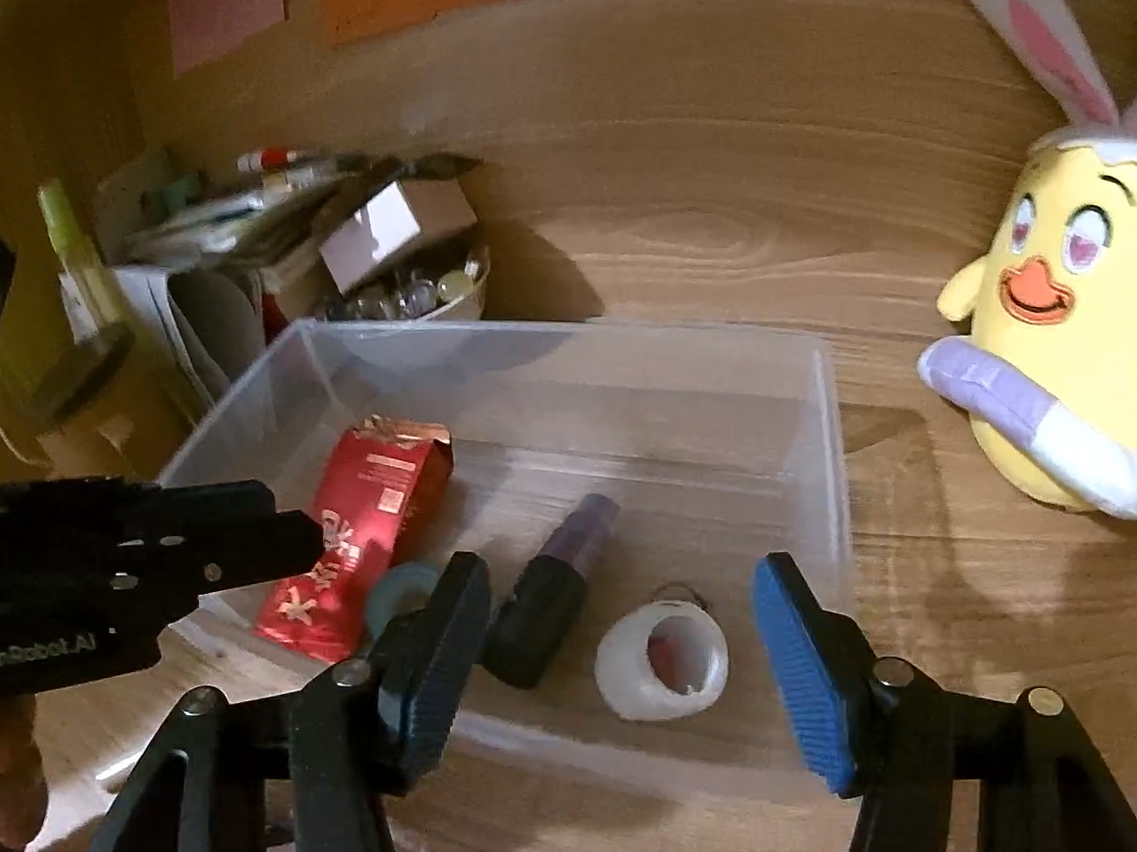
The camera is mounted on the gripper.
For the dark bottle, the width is 26 mm.
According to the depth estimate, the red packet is 234 mm from the camera.
